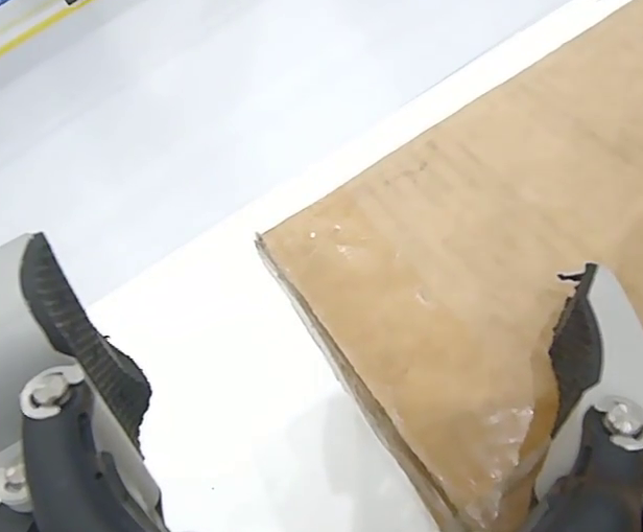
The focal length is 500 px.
distance camera to the point at (73, 179) (m)	1.56
the point at (108, 133) camera depth (m)	1.65
measured depth of the point at (419, 10) (m)	1.59
spatial distance the point at (150, 139) to the point at (182, 20) (m)	0.68
the point at (73, 201) depth (from camera) (m)	1.50
depth of the point at (182, 20) (m)	1.94
foreground pick, the point at (32, 117) vs the point at (150, 139)	point at (150, 139)
spatial distance the point at (73, 179) to the point at (32, 117) (m)	0.49
